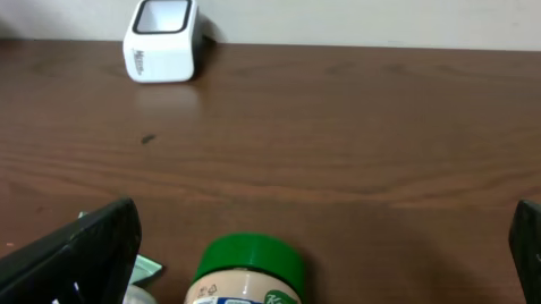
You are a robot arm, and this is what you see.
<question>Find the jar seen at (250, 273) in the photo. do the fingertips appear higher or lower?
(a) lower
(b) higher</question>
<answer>b</answer>
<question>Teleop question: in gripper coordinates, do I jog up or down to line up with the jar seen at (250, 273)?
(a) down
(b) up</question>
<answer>a</answer>
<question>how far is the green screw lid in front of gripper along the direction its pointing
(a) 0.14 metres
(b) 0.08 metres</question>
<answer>b</answer>
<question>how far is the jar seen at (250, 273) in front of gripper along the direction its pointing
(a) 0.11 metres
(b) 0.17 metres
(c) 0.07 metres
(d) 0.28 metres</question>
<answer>c</answer>
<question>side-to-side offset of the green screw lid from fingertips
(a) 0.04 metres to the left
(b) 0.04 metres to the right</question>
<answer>a</answer>
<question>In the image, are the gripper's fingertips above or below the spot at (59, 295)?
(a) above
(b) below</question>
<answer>a</answer>
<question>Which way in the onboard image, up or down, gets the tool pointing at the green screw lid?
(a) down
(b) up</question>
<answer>a</answer>
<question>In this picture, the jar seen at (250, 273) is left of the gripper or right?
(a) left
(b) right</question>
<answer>a</answer>
